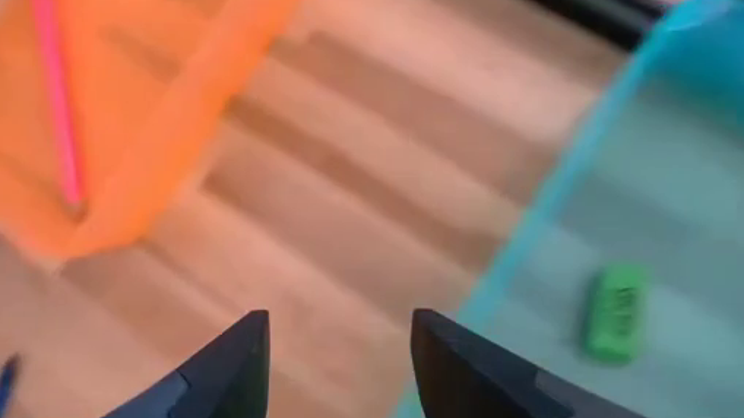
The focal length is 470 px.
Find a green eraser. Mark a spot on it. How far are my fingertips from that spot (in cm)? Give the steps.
Where the fingertips would meet: at (348, 328), depth: about 10.9 cm
Green eraser: at (619, 303), depth: about 23.1 cm
Forward = object depth - fingertip depth = 23.1 - 10.9 = 12.2 cm
Right of the fingertips: about 14.5 cm
Down from the fingertips: about 0.9 cm
Total distance = sqrt(forward^2 + right^2 + down^2) = sqrt(12.2^2 + 14.5^2 + 0.9^2) = 19.0 cm
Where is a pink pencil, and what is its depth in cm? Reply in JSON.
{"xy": [44, 27], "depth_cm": 28.9}
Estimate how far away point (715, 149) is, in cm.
23.8
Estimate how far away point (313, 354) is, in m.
0.258
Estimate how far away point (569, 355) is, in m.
0.240
